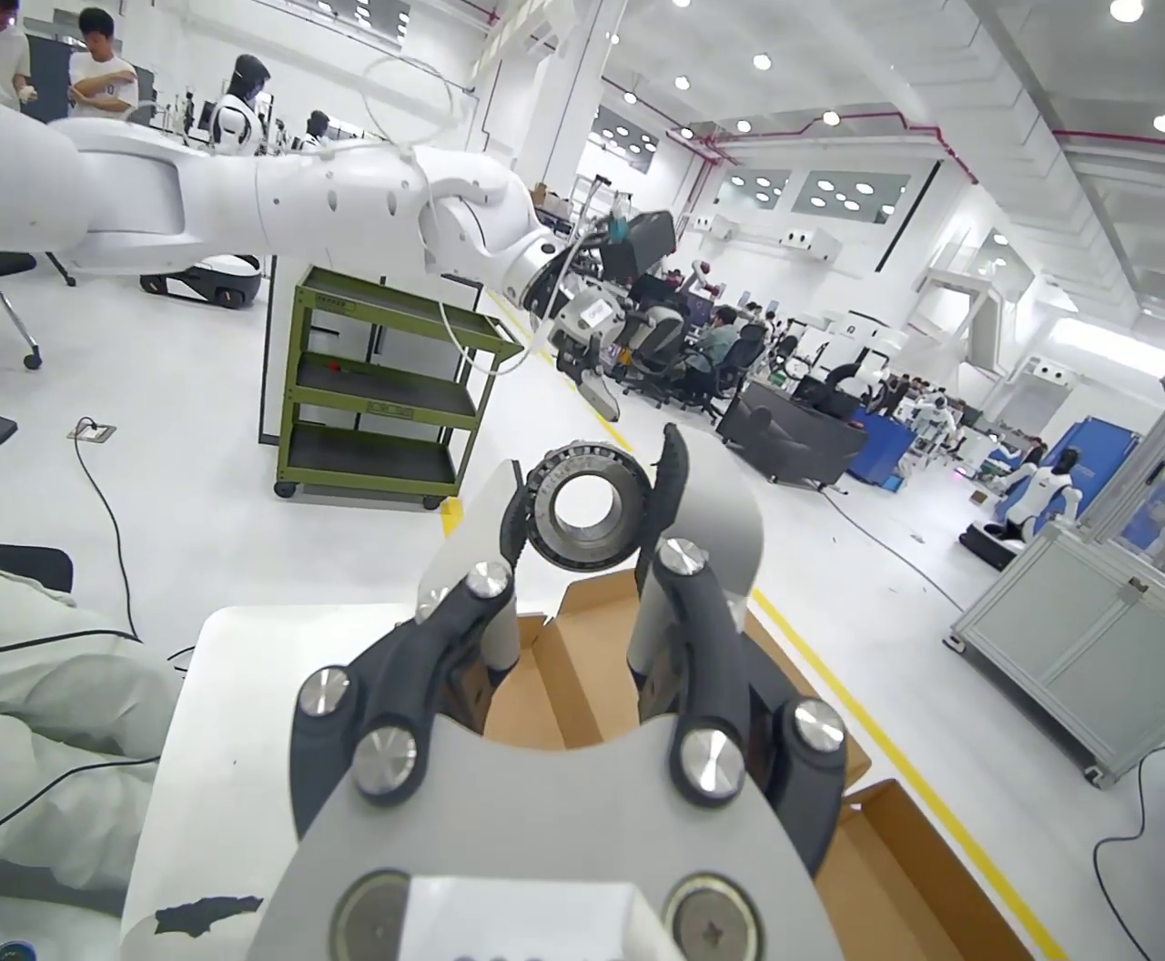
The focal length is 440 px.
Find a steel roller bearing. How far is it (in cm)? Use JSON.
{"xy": [601, 545], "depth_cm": 12.3}
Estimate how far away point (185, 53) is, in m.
4.523
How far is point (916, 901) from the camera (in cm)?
30.6
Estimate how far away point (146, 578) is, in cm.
111.6
